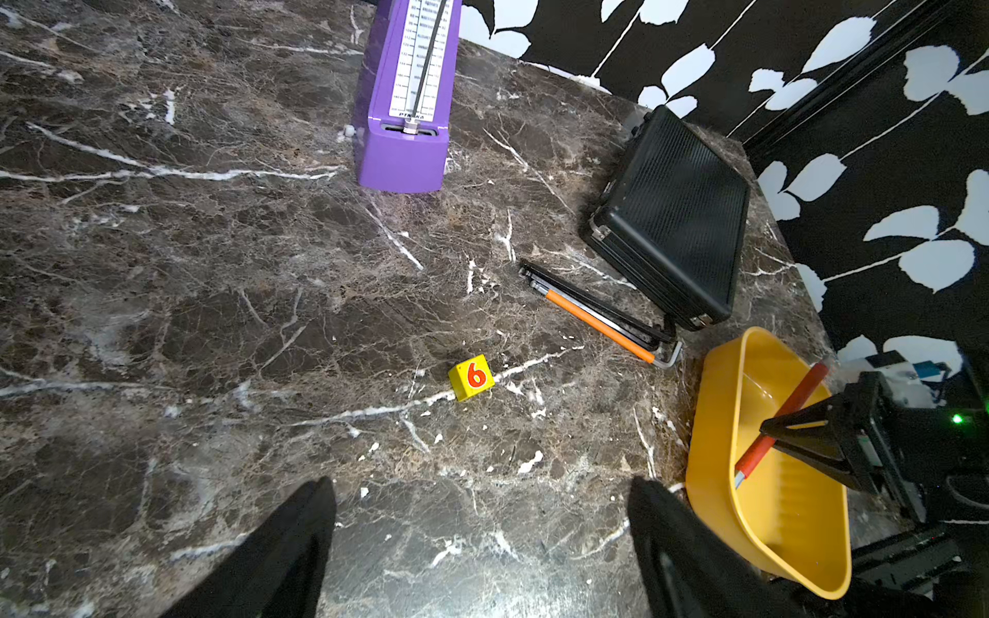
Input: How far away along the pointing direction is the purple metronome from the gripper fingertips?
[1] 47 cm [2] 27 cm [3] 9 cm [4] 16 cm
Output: [2] 27 cm
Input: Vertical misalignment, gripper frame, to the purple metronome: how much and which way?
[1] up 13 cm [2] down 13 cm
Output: [1] up 13 cm
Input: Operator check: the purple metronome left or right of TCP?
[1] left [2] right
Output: [1] left
